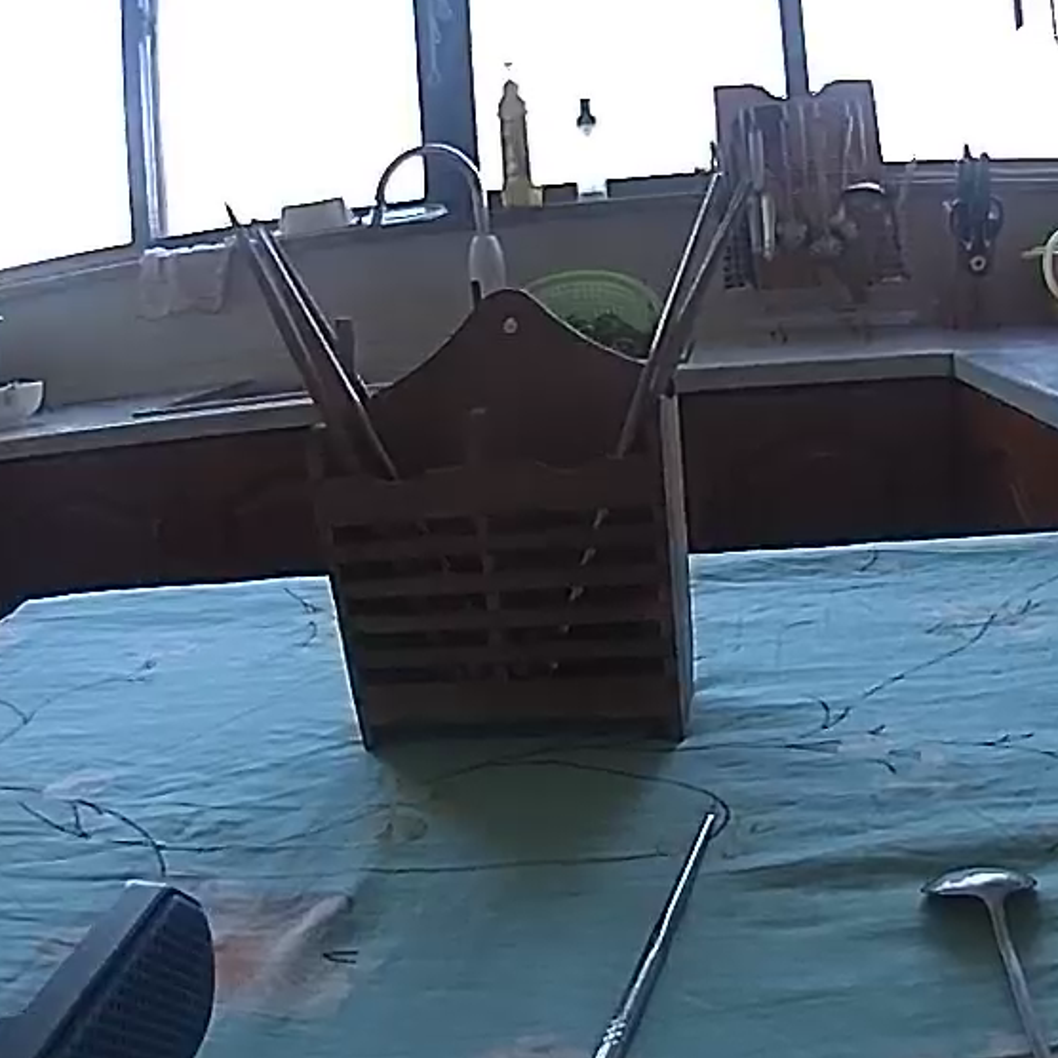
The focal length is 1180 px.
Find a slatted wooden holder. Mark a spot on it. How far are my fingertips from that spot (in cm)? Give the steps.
Where the fingertips would meet: at (703, 879), depth: about 12.9 cm
Slatted wooden holder: at (503, 583), depth: about 46.5 cm
Forward = object depth - fingertip depth = 46.5 - 12.9 = 33.6 cm
Right of the fingertips: about -7.7 cm
Down from the fingertips: about -2.5 cm
Straight-line distance = sqrt(forward^2 + right^2 + down^2) = sqrt(33.6^2 + (-7.7)^2 + (-2.5)^2) = 34.6 cm
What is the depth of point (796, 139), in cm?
172.2
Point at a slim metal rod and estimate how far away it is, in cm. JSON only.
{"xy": [621, 1030], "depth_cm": 28.3}
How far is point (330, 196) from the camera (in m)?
2.10
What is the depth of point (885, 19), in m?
2.02
